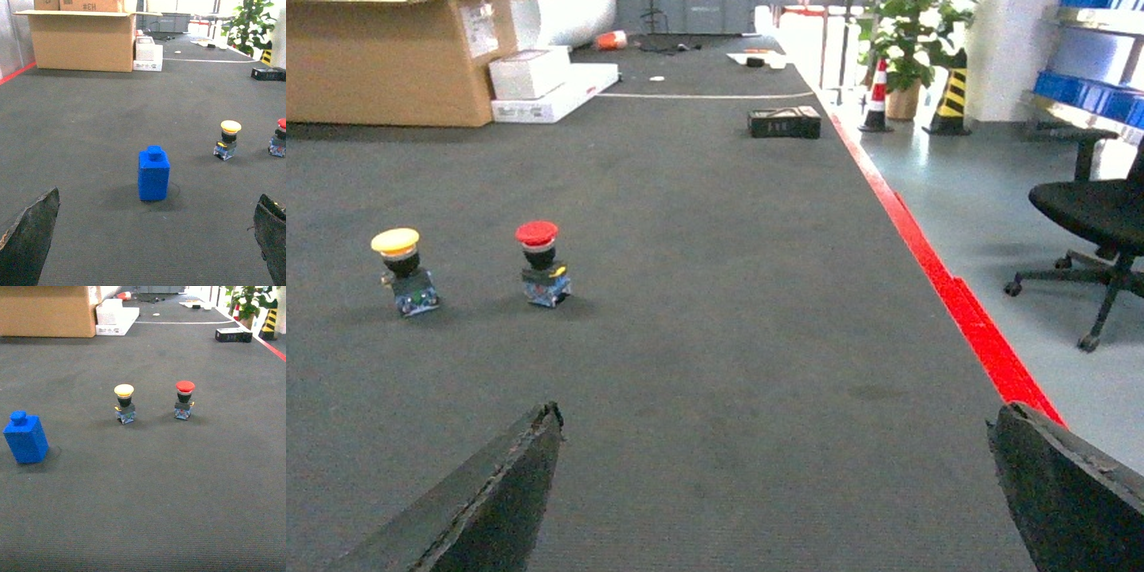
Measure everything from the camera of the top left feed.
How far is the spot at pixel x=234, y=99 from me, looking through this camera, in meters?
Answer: 0.879 m
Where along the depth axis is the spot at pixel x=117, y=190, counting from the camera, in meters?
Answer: 0.424 m
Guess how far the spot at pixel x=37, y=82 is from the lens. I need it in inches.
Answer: 38.7 in
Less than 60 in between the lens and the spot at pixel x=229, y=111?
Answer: yes
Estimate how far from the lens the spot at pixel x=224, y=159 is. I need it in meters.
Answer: 0.517 m
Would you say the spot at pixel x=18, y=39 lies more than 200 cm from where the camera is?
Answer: no
